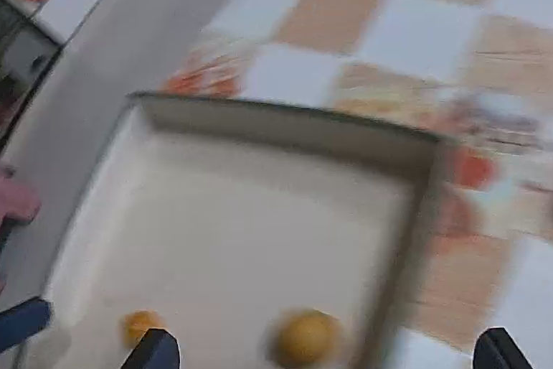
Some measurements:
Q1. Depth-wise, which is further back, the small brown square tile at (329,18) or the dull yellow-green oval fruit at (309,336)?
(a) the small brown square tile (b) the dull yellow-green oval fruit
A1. (a)

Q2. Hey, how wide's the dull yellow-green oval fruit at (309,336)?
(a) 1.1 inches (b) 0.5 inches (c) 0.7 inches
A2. (a)

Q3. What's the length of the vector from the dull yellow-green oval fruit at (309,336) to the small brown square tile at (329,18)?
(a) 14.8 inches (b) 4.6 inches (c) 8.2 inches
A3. (c)

